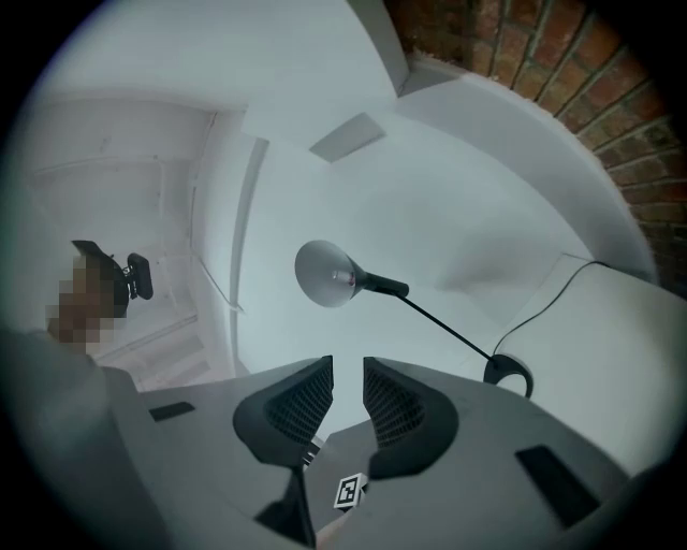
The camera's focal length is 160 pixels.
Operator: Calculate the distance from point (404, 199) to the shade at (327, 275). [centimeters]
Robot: Around 34cm, point to point.
